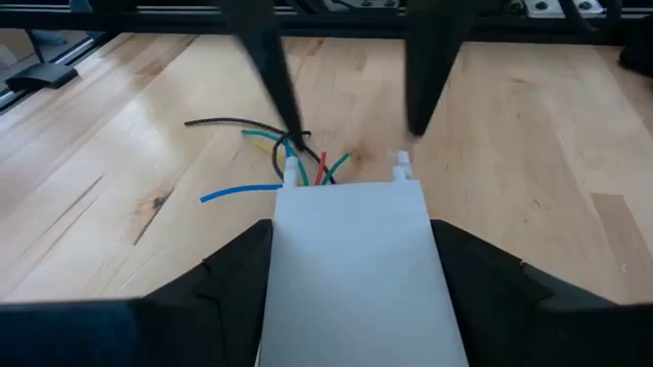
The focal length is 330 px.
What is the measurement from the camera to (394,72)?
0.258m

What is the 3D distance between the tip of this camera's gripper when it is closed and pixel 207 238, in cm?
8.9

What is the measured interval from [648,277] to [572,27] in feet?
0.725

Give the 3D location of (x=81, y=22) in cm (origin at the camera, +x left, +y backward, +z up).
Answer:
(26.8, -36.2, 17.7)

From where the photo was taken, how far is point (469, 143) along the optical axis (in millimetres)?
197

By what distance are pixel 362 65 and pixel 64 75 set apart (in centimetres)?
26.8

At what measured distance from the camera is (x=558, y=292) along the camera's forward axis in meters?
0.063

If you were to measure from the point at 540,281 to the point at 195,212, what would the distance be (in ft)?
0.518

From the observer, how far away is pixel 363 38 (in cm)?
30.6

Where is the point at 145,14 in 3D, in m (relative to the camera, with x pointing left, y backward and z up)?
(0.191, -0.353, 0.181)

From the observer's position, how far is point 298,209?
10.7 cm

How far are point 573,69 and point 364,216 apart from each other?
0.241 m

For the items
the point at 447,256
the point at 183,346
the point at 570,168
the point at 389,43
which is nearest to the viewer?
the point at 183,346

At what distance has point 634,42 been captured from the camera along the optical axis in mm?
238

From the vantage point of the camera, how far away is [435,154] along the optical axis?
194mm

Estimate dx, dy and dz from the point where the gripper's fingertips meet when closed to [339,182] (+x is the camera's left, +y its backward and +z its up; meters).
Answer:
(0.002, -0.076, 0.019)

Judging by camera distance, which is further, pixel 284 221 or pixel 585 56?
pixel 585 56

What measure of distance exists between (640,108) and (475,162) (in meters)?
0.117

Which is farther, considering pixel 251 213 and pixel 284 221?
pixel 251 213

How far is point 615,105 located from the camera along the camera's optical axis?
208mm

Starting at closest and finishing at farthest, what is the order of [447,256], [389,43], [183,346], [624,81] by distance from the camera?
[183,346] → [447,256] → [624,81] → [389,43]

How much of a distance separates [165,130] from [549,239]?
0.237 meters

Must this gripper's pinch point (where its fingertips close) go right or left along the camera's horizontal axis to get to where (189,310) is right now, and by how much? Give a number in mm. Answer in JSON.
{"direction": "left", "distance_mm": 32}

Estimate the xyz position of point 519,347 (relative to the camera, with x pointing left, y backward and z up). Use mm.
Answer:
(-40, -66, -33)

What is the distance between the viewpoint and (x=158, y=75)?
0.948 feet

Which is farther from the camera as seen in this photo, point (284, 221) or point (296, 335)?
point (284, 221)

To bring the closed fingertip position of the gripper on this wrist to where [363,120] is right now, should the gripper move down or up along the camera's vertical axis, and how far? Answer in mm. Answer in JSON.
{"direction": "up", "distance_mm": 60}
